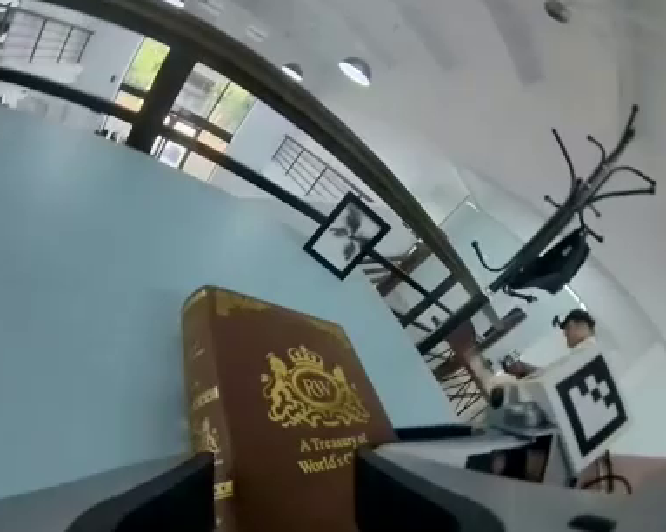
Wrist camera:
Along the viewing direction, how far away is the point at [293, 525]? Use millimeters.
85
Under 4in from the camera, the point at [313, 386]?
No
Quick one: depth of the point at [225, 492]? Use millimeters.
82
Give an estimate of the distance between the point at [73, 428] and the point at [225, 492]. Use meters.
0.088
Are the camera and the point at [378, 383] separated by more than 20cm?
Yes
